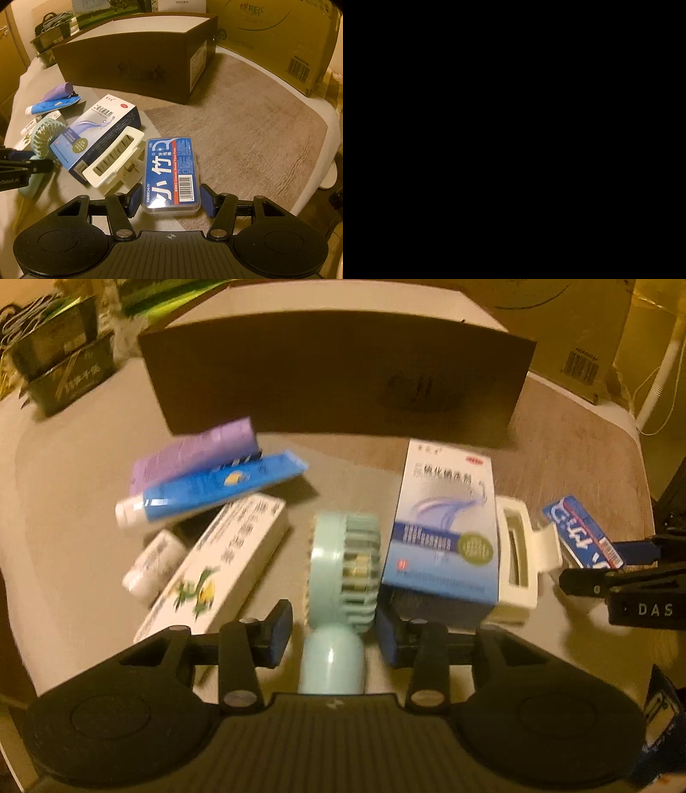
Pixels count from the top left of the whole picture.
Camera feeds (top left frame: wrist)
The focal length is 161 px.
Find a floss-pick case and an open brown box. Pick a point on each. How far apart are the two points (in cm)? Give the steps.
Floss-pick case: at (172, 171), depth ≈ 13.7 cm
Open brown box: at (139, 64), depth ≈ 22.0 cm
Gap in the image plane ≈ 15.6 cm
Depth gap = 22.0 - 13.7 = 8.3 cm
Straight-line distance = sqrt(gap in the image plane^2 + depth gap^2) = sqrt(15.6^2 + 8.3^2) = 17.7 cm
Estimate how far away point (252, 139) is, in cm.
20.8
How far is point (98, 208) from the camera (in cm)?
8.4
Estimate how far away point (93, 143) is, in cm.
16.8
